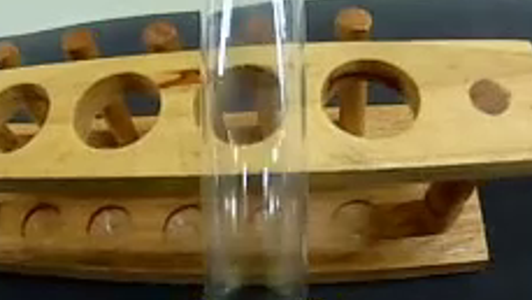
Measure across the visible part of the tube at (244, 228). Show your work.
Physical size ≈ 2.1 cm
Endpoints: (204, 229), (304, 228)
Size in the image = √((304 − 204)² + (229 − 228)²) = 100 px
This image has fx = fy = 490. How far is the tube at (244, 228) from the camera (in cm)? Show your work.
Depth = focal length × physical size / size in the image = 490 × 2.1 / 100 = 10.3 cm
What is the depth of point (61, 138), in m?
0.109
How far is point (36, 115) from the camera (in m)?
0.127
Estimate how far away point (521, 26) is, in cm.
23.0
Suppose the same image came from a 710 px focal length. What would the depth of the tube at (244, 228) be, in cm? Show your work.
Depth = focal length × physical size / size in the image = 710 × 2.1 / 100 = 14.9 cm
